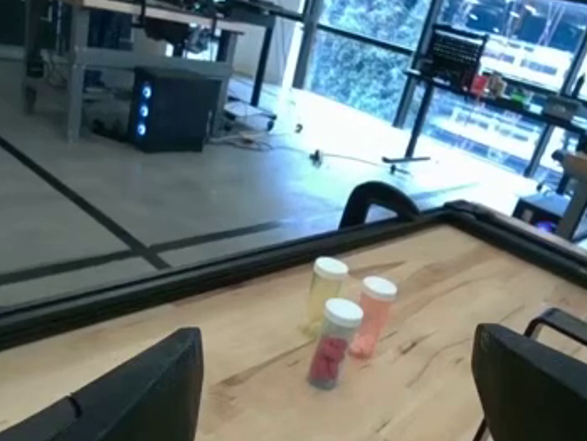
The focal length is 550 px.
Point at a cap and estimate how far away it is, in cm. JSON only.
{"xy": [377, 286], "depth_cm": 42.6}
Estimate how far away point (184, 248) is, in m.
2.234
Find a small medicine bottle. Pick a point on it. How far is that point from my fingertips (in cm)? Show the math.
Where the fingertips would meet: pixel (337, 350), depth ≈ 11.0 cm
Small medicine bottle: pixel (343, 315), depth ≈ 36.7 cm
Forward = object depth - fingertip depth = 36.7 - 11.0 = 25.7 cm
Right of the fingertips ≈ 2.8 cm
Down from the fingertips ≈ 2.2 cm
Distance = sqrt(forward^2 + right^2 + down^2) = sqrt(25.7^2 + 2.8^2 + 2.2^2) = 25.9 cm
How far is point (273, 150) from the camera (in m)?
3.725
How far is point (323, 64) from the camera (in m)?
4.734
